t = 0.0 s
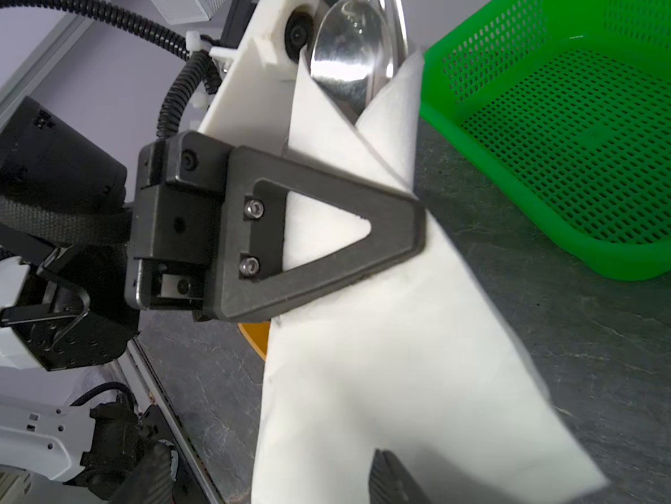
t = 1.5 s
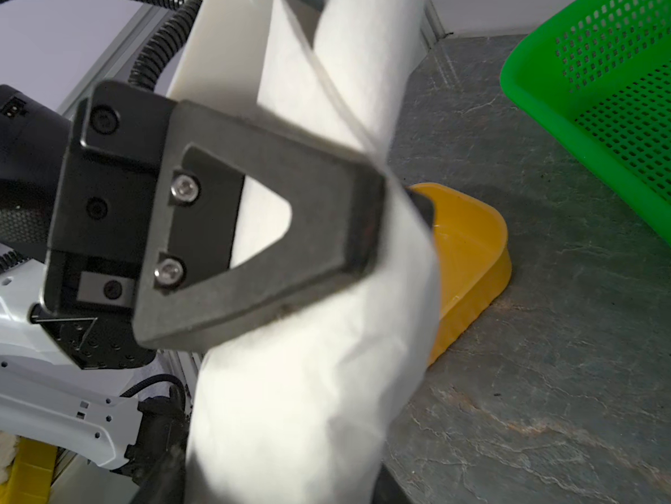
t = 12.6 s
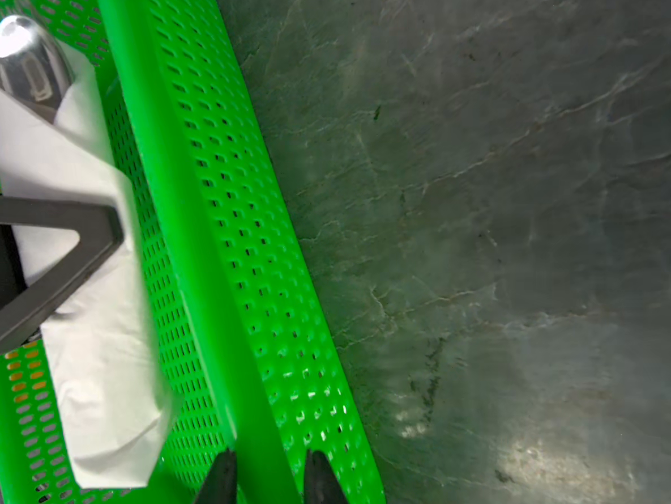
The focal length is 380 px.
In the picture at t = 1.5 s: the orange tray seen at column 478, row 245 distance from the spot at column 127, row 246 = 0.428 metres.
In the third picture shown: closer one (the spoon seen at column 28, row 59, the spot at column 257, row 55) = The spoon seen at column 28, row 59.
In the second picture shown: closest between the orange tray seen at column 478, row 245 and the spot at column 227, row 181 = The spot at column 227, row 181.
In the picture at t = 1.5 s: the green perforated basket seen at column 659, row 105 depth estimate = 0.459 metres.
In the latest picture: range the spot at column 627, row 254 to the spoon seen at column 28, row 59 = 0.217 metres.
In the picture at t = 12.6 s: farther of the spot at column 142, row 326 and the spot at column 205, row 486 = The spot at column 142, row 326.
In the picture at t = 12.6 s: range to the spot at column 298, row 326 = 0.154 metres.
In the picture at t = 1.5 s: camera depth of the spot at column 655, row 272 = 0.379 metres.
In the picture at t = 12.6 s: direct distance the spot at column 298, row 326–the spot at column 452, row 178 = 0.081 metres.
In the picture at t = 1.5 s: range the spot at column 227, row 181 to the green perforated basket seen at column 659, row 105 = 0.519 metres.
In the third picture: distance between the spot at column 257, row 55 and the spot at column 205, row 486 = 0.190 metres.
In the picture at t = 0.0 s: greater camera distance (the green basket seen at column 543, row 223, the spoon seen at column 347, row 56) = The green basket.
